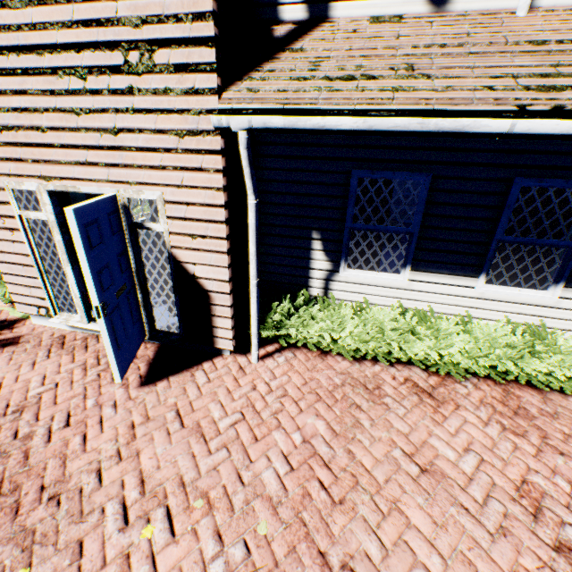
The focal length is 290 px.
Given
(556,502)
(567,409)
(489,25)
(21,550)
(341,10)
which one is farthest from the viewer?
(567,409)

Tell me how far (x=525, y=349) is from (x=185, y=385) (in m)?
4.60

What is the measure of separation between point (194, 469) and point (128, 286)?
2468mm

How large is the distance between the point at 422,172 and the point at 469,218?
0.92 meters

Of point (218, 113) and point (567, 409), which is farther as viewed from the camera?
point (567, 409)

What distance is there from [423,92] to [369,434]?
3.55 m

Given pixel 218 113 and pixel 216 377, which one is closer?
pixel 218 113

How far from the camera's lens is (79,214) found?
9.34 feet

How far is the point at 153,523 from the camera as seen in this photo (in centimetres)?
249

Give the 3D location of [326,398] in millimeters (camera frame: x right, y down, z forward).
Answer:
(537, 1482, 3779)

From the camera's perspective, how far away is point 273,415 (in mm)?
3527

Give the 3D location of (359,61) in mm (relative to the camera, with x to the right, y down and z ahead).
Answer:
(754, -2299, 2926)

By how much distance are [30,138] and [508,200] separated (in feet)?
20.2

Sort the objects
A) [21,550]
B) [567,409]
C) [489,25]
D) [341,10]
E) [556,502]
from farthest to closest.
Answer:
[567,409], [341,10], [489,25], [556,502], [21,550]

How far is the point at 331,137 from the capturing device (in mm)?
3885

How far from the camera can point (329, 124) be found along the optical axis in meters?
2.58

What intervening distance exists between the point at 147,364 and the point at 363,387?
3.20 meters

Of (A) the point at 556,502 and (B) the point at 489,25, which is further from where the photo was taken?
(B) the point at 489,25

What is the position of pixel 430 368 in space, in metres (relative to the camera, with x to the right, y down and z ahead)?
(2.05, 1.18, 4.07)

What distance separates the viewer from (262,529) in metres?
2.46

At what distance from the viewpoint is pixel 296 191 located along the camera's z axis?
4.29 metres

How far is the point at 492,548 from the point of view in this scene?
7.76ft

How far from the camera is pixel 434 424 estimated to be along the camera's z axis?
11.3 ft
